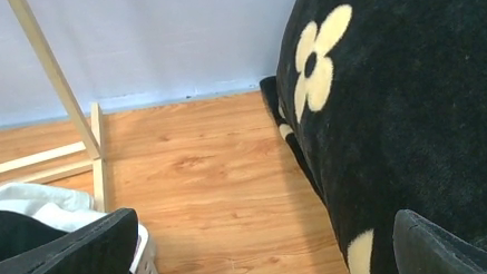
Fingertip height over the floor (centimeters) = 30
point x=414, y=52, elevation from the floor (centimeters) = 27
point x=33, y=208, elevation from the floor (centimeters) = 9
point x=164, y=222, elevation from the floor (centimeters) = 0
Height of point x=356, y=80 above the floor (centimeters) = 23
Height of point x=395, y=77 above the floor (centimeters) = 25
